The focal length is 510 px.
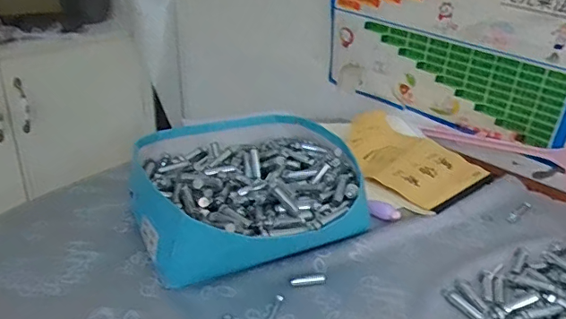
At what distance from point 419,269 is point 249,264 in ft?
0.67

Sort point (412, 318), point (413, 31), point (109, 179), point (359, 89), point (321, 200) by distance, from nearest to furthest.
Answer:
point (412, 318), point (321, 200), point (109, 179), point (413, 31), point (359, 89)

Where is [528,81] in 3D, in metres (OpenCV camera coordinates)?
(0.385, -0.121, 0.792)

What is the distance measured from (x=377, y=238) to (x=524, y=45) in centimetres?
38.8

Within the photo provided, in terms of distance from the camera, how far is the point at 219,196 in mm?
615

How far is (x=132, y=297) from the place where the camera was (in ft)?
1.78

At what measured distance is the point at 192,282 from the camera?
22.55 inches

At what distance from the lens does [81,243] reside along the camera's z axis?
623 mm

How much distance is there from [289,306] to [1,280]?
1.063ft

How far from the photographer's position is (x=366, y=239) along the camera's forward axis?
0.65 meters

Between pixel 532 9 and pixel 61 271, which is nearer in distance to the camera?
pixel 61 271

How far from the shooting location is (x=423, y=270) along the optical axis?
60.8cm

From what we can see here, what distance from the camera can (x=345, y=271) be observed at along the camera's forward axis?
0.60 meters

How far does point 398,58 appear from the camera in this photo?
92.0cm

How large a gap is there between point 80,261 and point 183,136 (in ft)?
0.75

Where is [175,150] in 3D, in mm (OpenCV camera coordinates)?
(-152, -13, 718)

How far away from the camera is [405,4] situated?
0.87 meters

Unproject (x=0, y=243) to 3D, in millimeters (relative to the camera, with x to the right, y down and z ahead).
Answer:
(-346, 103, 619)

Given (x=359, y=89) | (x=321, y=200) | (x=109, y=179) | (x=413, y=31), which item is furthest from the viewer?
(x=359, y=89)

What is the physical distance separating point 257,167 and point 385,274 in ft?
0.71

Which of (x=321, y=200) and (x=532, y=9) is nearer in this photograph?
(x=321, y=200)

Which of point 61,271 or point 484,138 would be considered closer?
point 61,271

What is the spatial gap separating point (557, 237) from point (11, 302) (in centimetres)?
67.2
